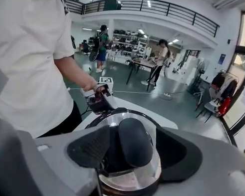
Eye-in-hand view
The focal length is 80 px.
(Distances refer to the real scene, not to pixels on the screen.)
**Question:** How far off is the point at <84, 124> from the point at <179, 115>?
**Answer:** 2.09m

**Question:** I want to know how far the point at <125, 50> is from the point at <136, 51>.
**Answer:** 0.69m

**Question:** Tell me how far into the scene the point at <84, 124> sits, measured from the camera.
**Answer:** 0.44m

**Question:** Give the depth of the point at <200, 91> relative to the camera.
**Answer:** 2.33m

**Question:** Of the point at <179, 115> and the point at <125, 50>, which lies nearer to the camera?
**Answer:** The point at <179, 115>

